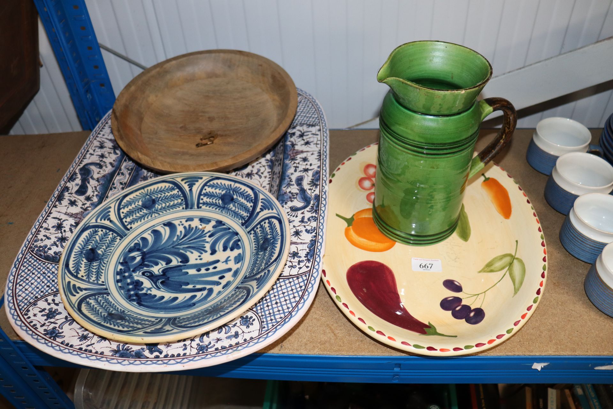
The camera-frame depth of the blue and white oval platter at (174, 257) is 96.6 centimetres.
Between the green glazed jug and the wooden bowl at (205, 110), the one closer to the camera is the green glazed jug.
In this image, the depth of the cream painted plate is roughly 97.5 centimetres.
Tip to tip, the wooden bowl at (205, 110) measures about 31.3 centimetres.
